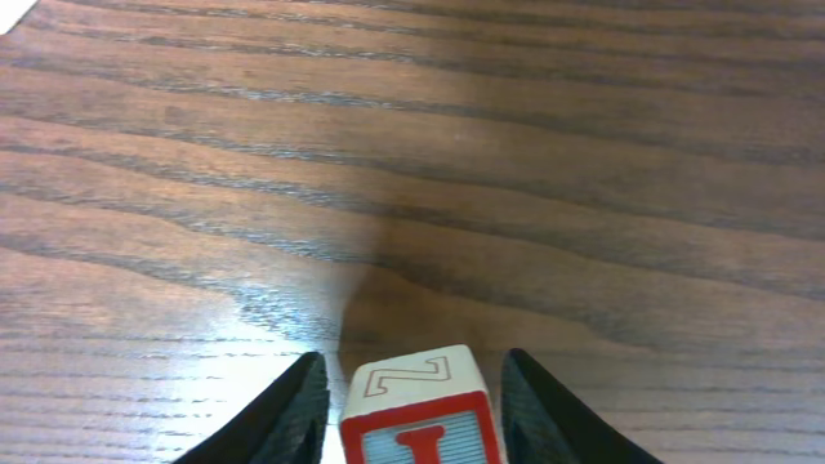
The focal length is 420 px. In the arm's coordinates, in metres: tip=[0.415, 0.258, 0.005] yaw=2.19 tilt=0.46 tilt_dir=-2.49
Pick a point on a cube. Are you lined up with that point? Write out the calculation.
Cube: pixel (417, 420)
Spot straight below the gripper: (407, 383)
Error right in the picture ≈ 0.003 m
Error up in the picture ≈ 0.000 m
Picture right, in the arm's axes = (cos(yaw), sin(yaw)) = (cos(2.19), sin(2.19)) = (-0.580, 0.814)
Picture up, in the arm's axes = (-sin(yaw), cos(yaw)) = (-0.814, -0.580)
Move = error right × picture right + error up × picture up = 0.003 × (-0.580, 0.814) + 0.000 × (-0.814, -0.580) = (-0.002, 0.002) m
Target = tip + move = (0.415, 0.258) + (-0.002, 0.002) = (0.413, 0.260) m
Distance to move = √((-0.002)² + 0.002²) = 0.003 m
Lined up (within 0.02 m)? 0.003 < 0.02, so yes
